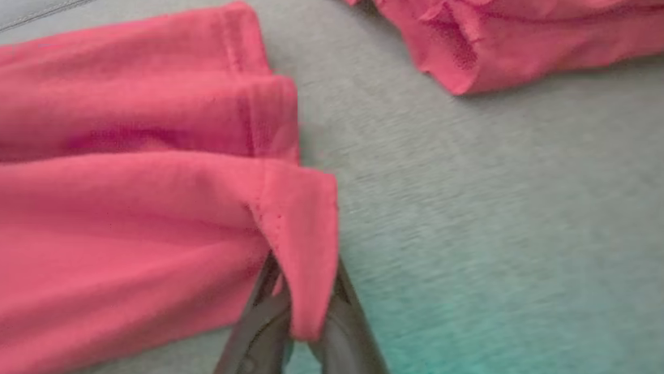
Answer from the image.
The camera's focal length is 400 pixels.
**Question:** For the spot at pixel 477,369 and the spot at pixel 245,44, which is farther from the camera? Use a full sentence.
**Answer:** Of the spot at pixel 477,369 and the spot at pixel 245,44, the one sitting further away is the spot at pixel 245,44.

**Question:** distance the spot at pixel 124,101 and the spot at pixel 332,2
Measure in cm. Use a full sentence.
**Answer:** The real-world distance between the spot at pixel 124,101 and the spot at pixel 332,2 is approximately 13.7 centimetres.

**Question:** Let me know the depth of the spot at pixel 612,356. Measure in cm. Use a full sentence.
**Answer:** The estimated depth of the spot at pixel 612,356 from the camera is 9.4 centimetres.

**Question:** What's the as-the-crow-flies distance from the spot at pixel 465,37 to the spot at pixel 323,88 (cm)? Use a full sentence.
**Answer:** A string stretched from the spot at pixel 465,37 to the spot at pixel 323,88 would measure 5.9 centimetres.

**Question:** I want to know how far the spot at pixel 124,101 is from the camera. Measure in cm. Use a full sentence.
**Answer:** The spot at pixel 124,101 has a depth from the camera of 13.6 centimetres.

**Question:** Give me the range from the camera to the spot at pixel 323,88. Measure in cm. Use a full sentence.
**Answer:** From the lens, the spot at pixel 323,88 is about 17.1 centimetres away.

